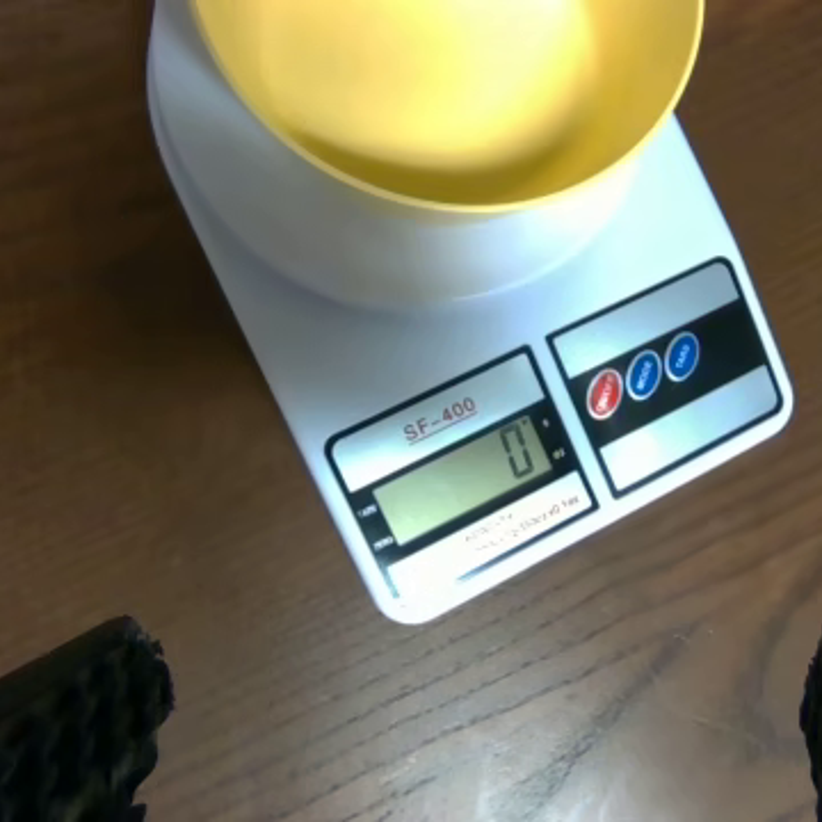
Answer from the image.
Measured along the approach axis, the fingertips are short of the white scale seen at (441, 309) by 13.9 centimetres.
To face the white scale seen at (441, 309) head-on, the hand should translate 1.6 centimetres to the left and 0.3 centimetres up.
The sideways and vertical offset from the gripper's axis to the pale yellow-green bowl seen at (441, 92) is 1.4 centimetres to the left and 6.1 centimetres up.
